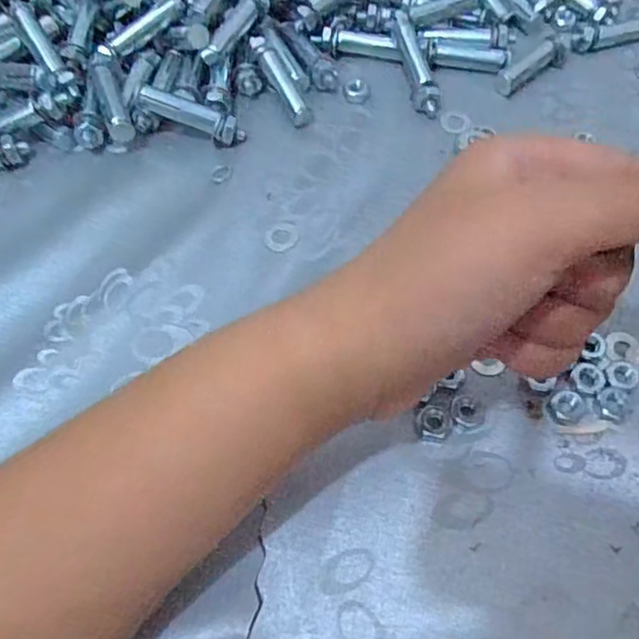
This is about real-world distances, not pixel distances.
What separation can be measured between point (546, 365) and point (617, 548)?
0.271 ft

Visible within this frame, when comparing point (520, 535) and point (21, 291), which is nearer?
point (520, 535)

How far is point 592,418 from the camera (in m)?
0.240

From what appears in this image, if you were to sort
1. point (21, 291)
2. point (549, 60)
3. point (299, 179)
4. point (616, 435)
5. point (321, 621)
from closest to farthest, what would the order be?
point (321, 621)
point (616, 435)
point (21, 291)
point (299, 179)
point (549, 60)

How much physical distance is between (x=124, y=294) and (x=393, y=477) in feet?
0.455

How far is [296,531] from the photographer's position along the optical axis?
0.222 metres

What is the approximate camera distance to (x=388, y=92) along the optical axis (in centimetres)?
33.4

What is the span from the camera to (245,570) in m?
0.214

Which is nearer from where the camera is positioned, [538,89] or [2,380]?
[2,380]

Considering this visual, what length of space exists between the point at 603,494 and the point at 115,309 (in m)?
0.211

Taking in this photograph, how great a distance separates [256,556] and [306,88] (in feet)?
0.781

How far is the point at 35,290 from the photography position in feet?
0.898

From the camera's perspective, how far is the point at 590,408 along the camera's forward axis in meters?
0.241

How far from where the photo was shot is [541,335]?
0.182 meters

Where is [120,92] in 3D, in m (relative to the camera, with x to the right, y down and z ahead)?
(-0.101, -0.115, 0.317)

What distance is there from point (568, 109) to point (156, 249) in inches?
9.26

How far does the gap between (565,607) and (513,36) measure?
0.292 meters

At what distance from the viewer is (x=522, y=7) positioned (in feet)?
1.188

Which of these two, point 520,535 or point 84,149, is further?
point 84,149

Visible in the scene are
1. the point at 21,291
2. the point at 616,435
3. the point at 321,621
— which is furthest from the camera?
the point at 21,291

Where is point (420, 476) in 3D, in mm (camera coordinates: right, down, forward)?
(39, 60, 233)

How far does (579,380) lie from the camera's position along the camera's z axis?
0.805ft

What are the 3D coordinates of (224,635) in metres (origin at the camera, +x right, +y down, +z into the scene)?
(-0.032, 0.106, 0.205)
